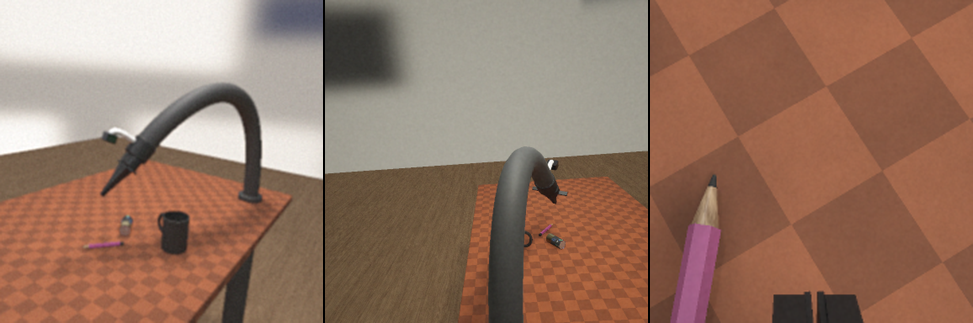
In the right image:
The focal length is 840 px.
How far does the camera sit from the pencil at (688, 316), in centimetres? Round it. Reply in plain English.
The distance from the camera to the pencil at (688, 316) is 25 centimetres.

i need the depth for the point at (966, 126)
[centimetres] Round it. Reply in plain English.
The point at (966, 126) appears at a camera distance of 28 centimetres.

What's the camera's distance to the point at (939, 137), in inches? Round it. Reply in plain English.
The estimated depth of the point at (939, 137) from the camera is 11 inches.

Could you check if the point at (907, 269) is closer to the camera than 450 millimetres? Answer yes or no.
Yes.

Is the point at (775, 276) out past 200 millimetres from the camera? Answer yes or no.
Yes.

